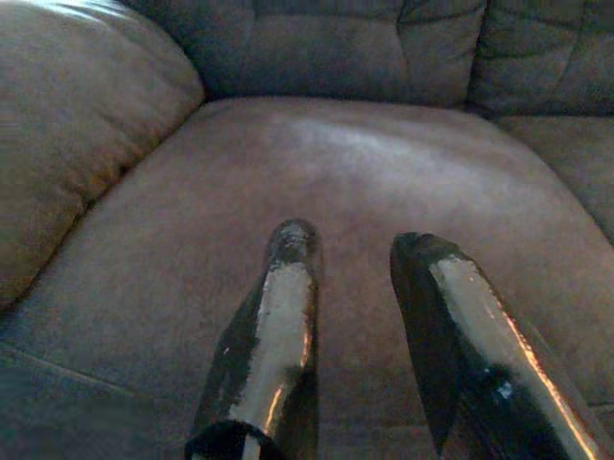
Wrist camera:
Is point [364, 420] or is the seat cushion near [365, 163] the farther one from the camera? Looks like the seat cushion near [365, 163].
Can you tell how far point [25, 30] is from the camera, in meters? Its depth is about 0.365 m.
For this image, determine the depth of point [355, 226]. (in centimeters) Roughly 31.1 cm from the viewpoint.
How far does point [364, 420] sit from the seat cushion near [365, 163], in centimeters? Straight line: 23.3 cm.
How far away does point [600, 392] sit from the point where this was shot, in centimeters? I'd estimate 26.1 cm.
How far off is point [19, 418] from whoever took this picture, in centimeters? The camera is 25.6 cm from point [19, 418].
